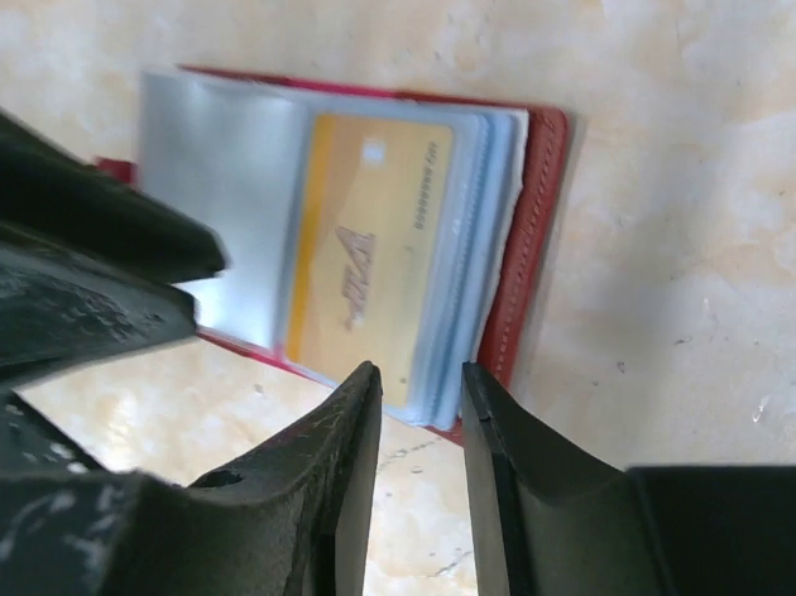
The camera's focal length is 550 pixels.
Q: In this wrist-cam shot, is the red card holder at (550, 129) on the left or the right side of the fingers? Answer in JSON.
A: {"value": "right"}
